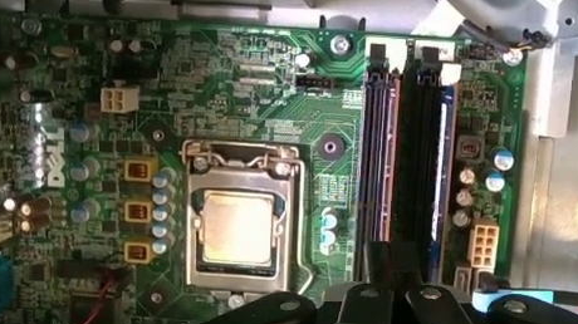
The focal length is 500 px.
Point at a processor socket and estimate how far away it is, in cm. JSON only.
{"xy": [245, 186], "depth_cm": 21.2}
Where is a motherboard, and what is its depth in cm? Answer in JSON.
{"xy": [156, 173], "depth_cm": 21.2}
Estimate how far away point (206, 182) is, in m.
0.213
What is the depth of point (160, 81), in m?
0.212
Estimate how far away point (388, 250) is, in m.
0.153
